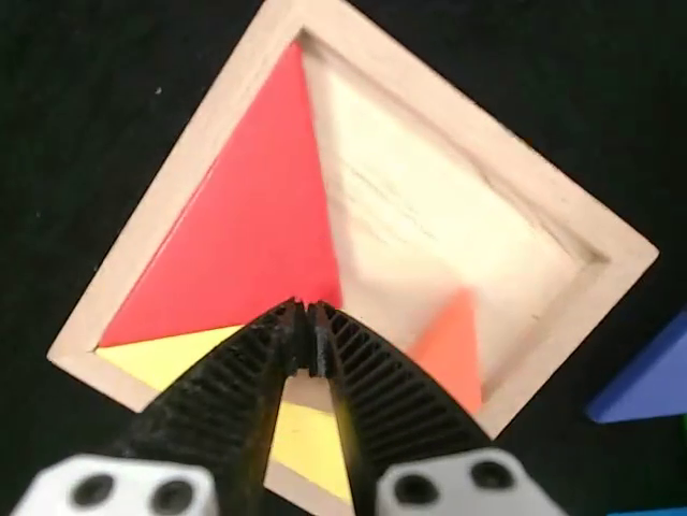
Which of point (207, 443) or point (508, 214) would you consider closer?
point (207, 443)

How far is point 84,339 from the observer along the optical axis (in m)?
0.13

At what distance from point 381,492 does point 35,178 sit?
12.0 cm

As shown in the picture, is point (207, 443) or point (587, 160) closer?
point (207, 443)

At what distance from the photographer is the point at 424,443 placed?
8.4cm

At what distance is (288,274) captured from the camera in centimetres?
13.2

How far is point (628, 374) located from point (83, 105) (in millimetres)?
170

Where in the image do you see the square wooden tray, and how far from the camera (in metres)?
[191, 173], 0.123 metres

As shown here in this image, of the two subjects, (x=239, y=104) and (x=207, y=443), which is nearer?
(x=207, y=443)

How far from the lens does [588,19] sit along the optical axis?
123mm

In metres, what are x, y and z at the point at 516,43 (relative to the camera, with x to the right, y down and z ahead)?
(0.041, -0.055, 0.124)

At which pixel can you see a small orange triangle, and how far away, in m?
(451,344), 0.137 m

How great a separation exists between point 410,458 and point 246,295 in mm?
69

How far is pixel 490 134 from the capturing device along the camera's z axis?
4.93 inches

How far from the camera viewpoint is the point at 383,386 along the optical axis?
0.318ft

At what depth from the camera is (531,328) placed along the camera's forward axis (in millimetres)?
141

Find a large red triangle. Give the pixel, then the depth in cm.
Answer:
(242,247), 12.9 cm

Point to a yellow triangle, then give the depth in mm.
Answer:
(162, 356), 136 mm

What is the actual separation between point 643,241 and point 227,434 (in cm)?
11.7

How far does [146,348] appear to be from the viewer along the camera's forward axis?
135 mm

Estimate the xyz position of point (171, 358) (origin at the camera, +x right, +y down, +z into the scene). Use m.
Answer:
(-0.051, 0.028, 0.136)
